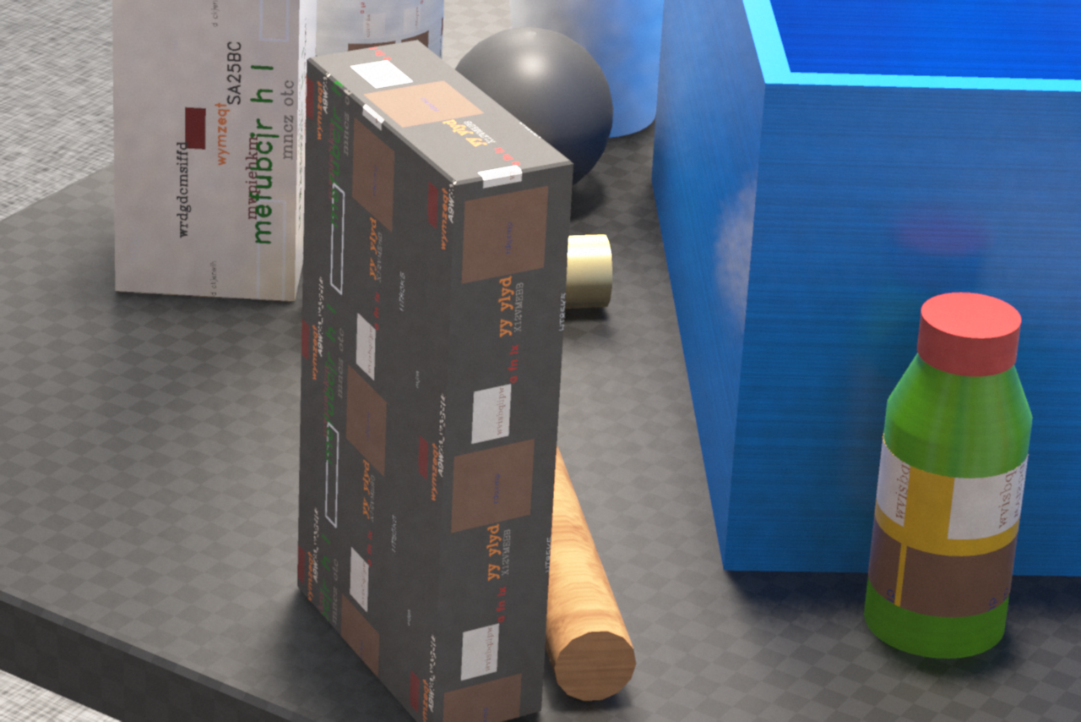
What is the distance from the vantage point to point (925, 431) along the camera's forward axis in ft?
3.349

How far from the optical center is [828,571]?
109.5 cm

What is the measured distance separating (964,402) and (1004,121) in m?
0.086

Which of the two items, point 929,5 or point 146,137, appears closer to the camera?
point 146,137

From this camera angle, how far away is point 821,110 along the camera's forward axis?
101.9cm

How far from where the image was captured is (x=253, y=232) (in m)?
1.233

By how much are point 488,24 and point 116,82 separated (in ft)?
1.044

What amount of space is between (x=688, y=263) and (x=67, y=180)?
7.187 ft

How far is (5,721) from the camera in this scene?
8.209ft

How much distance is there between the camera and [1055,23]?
132.6cm

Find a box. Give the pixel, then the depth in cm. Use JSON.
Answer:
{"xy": [430, 379], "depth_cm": 95.2}

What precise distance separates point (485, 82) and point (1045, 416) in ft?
1.036

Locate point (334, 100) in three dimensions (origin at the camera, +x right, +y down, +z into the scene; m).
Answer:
(-0.059, -0.075, 0.975)

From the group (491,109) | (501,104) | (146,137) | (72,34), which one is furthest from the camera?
(72,34)

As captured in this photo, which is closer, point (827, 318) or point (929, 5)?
point (827, 318)

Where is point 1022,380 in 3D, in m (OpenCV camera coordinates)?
(0.151, 0.006, 1.066)

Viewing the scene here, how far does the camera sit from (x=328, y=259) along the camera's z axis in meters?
1.000

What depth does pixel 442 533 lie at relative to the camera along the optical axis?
96.6cm
